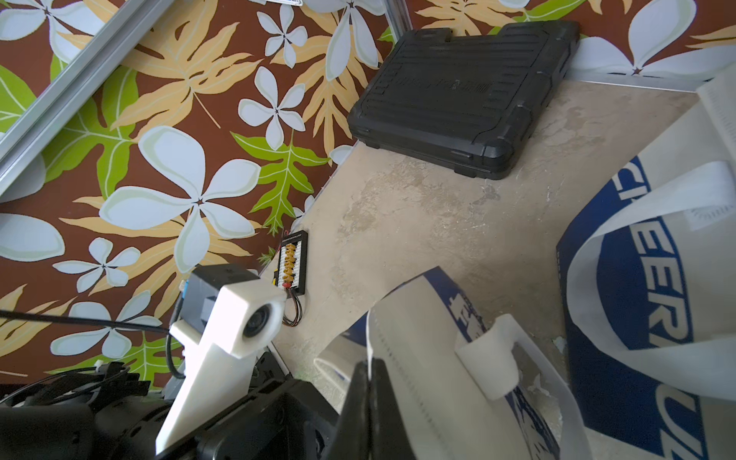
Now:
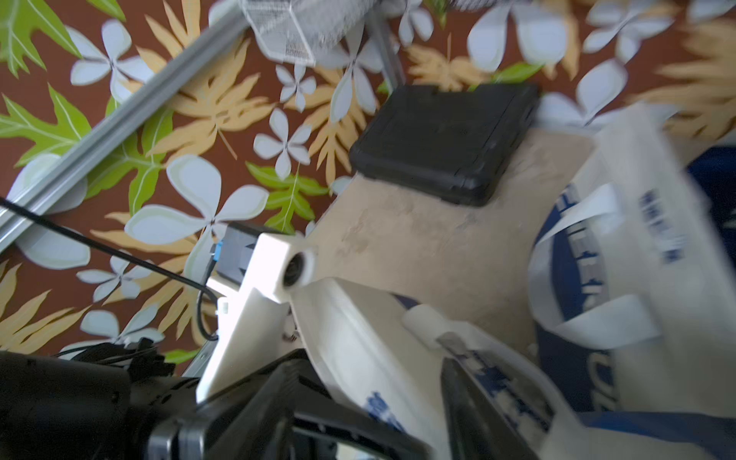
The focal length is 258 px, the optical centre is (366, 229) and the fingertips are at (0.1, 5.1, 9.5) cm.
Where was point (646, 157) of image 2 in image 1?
out of view
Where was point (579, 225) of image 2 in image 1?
[654, 217]
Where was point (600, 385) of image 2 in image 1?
[672, 427]
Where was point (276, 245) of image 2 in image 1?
[236, 301]
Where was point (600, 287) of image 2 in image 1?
[676, 300]
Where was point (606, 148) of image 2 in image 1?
[714, 111]
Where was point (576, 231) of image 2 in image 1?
[641, 220]
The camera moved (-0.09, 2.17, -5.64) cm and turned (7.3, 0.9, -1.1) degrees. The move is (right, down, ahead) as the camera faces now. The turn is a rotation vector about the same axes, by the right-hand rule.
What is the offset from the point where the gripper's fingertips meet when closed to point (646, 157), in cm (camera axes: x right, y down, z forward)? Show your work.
Same point in image 1: out of view, so can't triangulate
Depth: about 17.9 cm
Right of the camera: about 19.5 cm
Down from the camera: about -4.7 cm
Offset = (right, down, depth) - fingertips = (19.5, -4.7, 17.9) - (0.1, 5.1, 9.5) = (19.4, -9.8, 8.4) cm
Between the fingers? no
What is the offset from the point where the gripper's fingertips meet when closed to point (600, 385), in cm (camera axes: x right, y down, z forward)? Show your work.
Same point in image 1: (672, 427)
Lens distortion: small
Without the rotation = (672, 427) rotated by (-7.3, -0.9, 1.1) degrees = (693, 487)
Parallax in y = 487 - 385 = 102 px
Pixels from centre = 487 - 229 = 258 px
Depth = (focal length * move down - pixels from centre * move ahead) / parallax = (258 * 2.17 - 258 * (-5.64)) / 102 = (559.86 - (-1455.12)) / 102 = 2014.98 / 102 = 19.8 cm
Right of the camera: about 18.0 cm
Down from the camera: about 11.2 cm
Offset = (right, down, depth) - fingertips = (18.0, 11.2, 19.8) - (0.1, 5.1, 9.5) = (17.9, 6.1, 10.3) cm
Between the fingers? no
